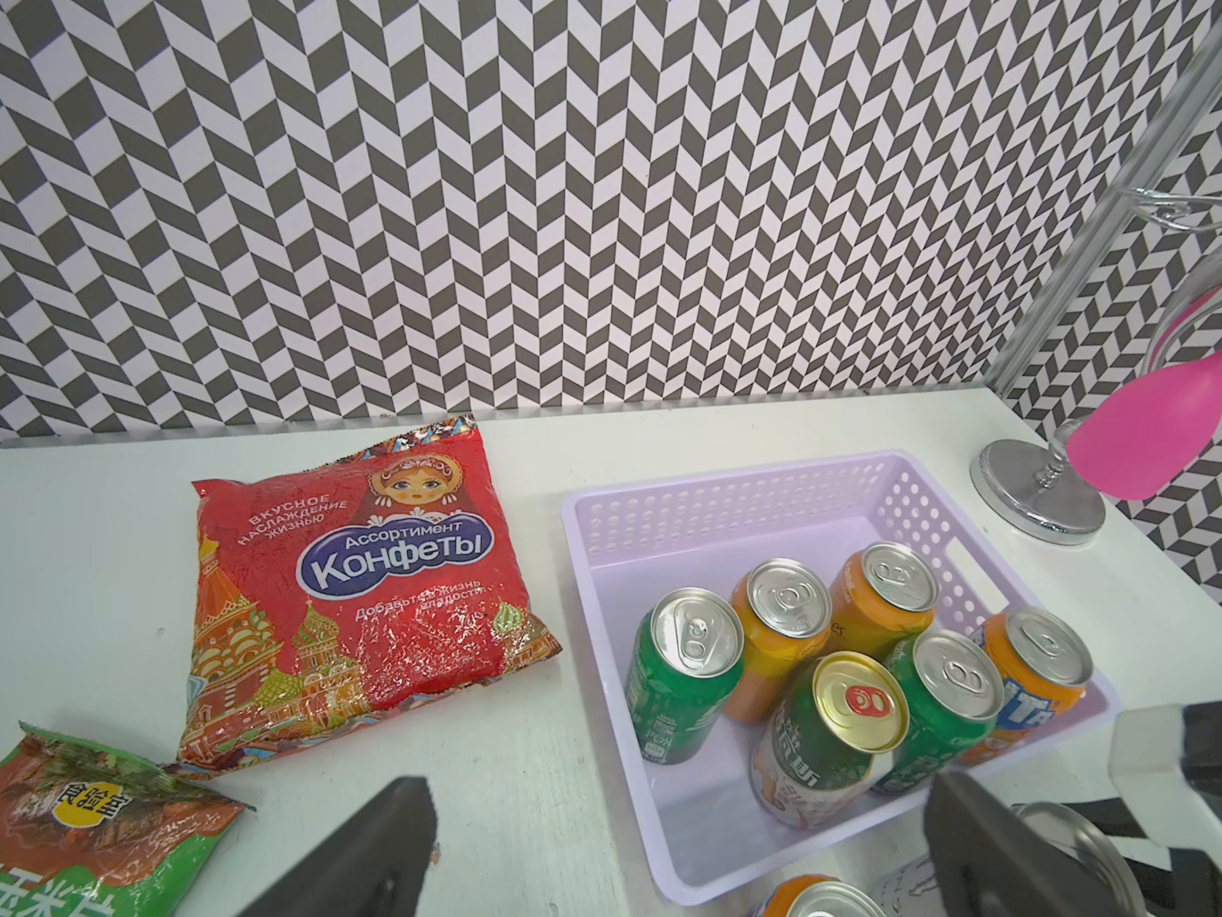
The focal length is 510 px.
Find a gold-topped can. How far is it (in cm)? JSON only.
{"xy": [838, 725], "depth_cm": 28.3}
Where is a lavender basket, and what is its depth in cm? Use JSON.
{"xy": [659, 536], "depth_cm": 46.5}
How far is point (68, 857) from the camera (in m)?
0.247
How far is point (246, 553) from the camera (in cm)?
35.1
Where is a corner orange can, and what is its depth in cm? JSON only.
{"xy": [1033, 645], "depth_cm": 33.2}
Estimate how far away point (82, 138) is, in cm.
34.6
